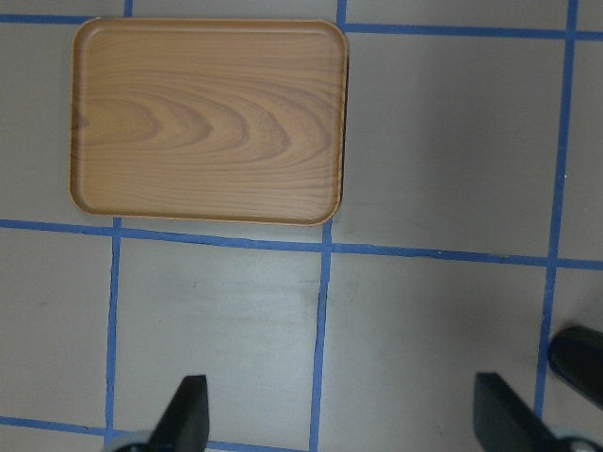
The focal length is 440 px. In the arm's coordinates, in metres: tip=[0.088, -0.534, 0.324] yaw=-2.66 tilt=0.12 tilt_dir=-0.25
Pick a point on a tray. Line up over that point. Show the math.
Tray: pixel (205, 118)
Spot straight below the gripper: (340, 270)
Error right in the image ~ -0.149 m
Error up in the image ~ 0.171 m
Image right, in the arm's axes = (cos(yaw), sin(yaw)) = (cos(-2.66), sin(-2.66)) = (-0.886, -0.463)
Image up, in the arm's axes = (-sin(yaw), cos(yaw)) = (0.463, -0.886)
Move = error right * image right + error up * image up = -0.149 * (-0.886, -0.463) + 0.171 * (0.463, -0.886) = (0.211, -0.083) m
Goal = tip + move = (0.088, -0.534) + (0.211, -0.083) = (0.299, -0.617) m
Length of the move = sqrt(0.211**2 + (-0.083)**2) = 0.227 m
Lined up before moving (within 0.02 m)? 0.227 >= 0.02, so no
